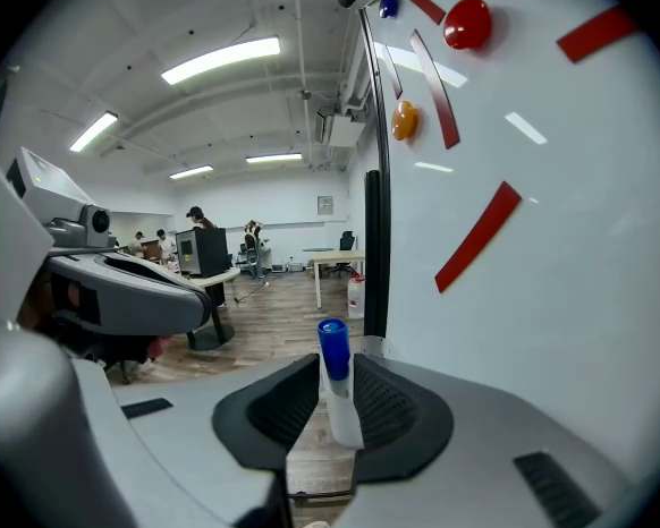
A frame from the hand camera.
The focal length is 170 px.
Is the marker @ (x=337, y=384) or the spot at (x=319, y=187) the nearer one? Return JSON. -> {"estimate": "marker @ (x=337, y=384)"}
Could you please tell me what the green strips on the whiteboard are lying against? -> The strips are red, not green; they're on the whiteboard's surface.
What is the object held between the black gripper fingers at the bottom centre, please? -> A white marker with a blue end
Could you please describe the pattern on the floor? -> The floor has a wood-grain plank pattern in brownish-grey tones.
